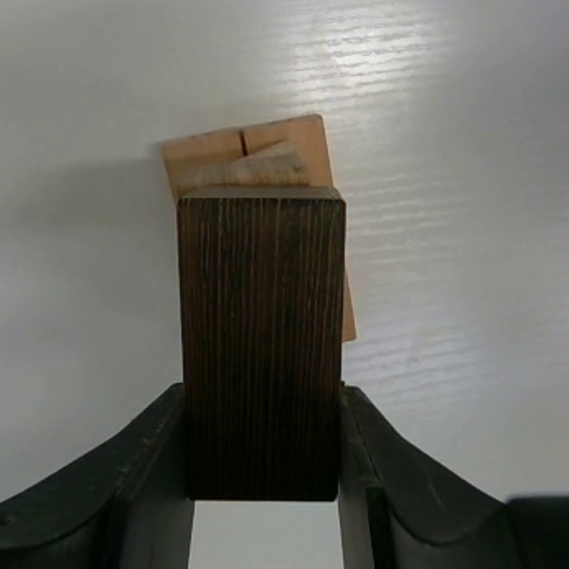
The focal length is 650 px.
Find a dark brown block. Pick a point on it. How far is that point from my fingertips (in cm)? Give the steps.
Where the fingertips would meet: at (265, 396), depth ≈ 14.9 cm
Dark brown block: at (261, 249), depth ≈ 11.2 cm
Forward = object depth - fingertip depth = 11.2 - 14.9 = -3.7 cm
Right of the fingertips ≈ 0.1 cm
Down from the fingertips ≈ -3.0 cm
Total distance = sqrt(forward^2 + right^2 + down^2) = sqrt((-3.7)^2 + 0.1^2 + (-3.0)^2) = 4.8 cm
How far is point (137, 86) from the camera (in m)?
0.20
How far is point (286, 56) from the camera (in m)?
0.20
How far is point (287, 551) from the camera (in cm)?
26.4
